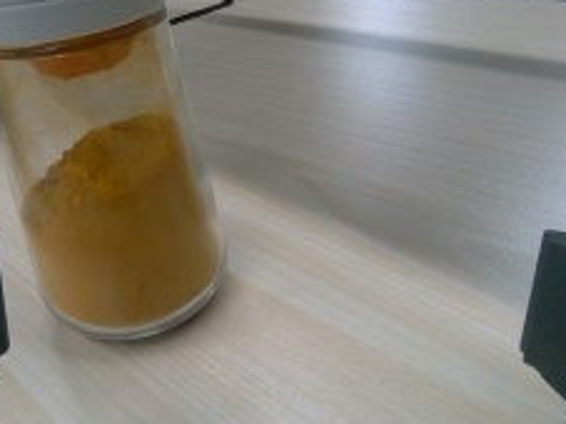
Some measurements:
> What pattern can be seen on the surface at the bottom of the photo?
It has a fine, streaky wood grain pattern.
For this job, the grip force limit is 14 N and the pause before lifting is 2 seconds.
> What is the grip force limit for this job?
14 N
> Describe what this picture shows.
A clear jar partly filled with yellow-orange powder stands on a pale wood-look surface, with dark gripper tips at the left and right edges.
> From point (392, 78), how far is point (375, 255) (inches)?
7.9 inches.
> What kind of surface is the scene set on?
It is a light-coloured tabletop or similar flat surface.
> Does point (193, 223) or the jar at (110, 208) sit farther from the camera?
Point (193, 223).
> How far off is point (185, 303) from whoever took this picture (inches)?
7.7 inches.
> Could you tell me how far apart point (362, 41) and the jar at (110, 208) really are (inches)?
14.1 inches.
